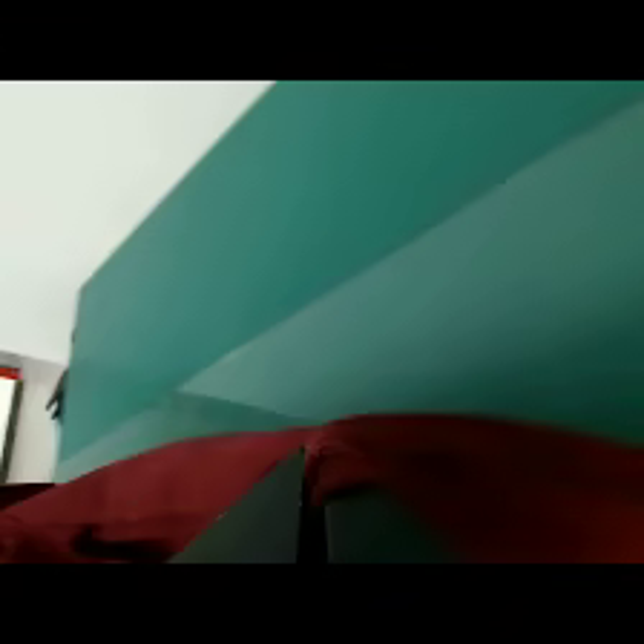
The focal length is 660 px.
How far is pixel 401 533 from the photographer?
0.116m

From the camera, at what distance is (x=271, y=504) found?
130 millimetres

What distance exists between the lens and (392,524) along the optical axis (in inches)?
4.71

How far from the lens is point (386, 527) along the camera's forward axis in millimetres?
119

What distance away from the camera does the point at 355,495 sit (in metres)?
0.133
